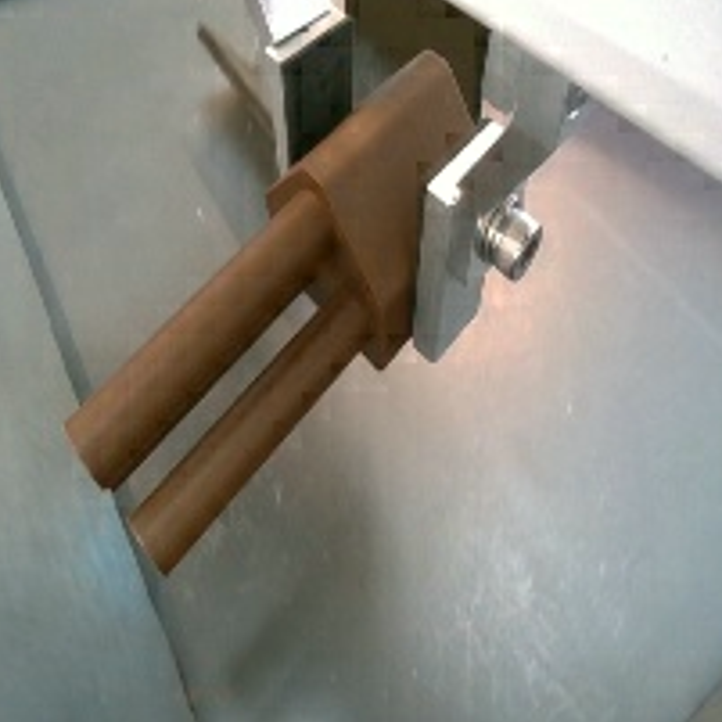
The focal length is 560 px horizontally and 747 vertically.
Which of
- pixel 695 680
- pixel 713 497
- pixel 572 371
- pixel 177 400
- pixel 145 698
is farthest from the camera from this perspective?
pixel 572 371

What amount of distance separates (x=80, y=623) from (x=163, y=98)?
0.811 feet

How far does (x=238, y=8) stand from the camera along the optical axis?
38.1cm

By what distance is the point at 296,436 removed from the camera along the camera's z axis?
0.774 feet

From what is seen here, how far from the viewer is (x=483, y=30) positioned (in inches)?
10.56

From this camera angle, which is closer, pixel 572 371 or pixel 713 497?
pixel 713 497

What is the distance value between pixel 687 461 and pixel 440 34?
19.3 cm

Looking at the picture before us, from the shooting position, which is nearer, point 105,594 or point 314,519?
point 105,594

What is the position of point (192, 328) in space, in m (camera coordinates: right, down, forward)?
(-0.033, -0.005, 0.110)

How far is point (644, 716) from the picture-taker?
18.8cm

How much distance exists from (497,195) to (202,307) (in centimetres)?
6.0

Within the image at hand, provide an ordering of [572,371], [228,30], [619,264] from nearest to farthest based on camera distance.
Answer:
[572,371] → [619,264] → [228,30]

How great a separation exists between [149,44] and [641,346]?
324 millimetres

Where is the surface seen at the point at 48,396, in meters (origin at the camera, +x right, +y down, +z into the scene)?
(-0.126, 0.011, 0.222)

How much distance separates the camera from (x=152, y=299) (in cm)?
26.9

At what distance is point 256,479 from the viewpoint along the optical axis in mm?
227

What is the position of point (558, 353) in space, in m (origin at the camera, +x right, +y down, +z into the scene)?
(0.089, -0.002, 0.253)

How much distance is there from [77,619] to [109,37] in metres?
0.305

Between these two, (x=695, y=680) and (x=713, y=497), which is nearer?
(x=695, y=680)

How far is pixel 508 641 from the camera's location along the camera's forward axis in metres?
0.199

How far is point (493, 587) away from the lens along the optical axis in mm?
207

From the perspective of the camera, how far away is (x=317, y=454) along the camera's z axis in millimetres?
232
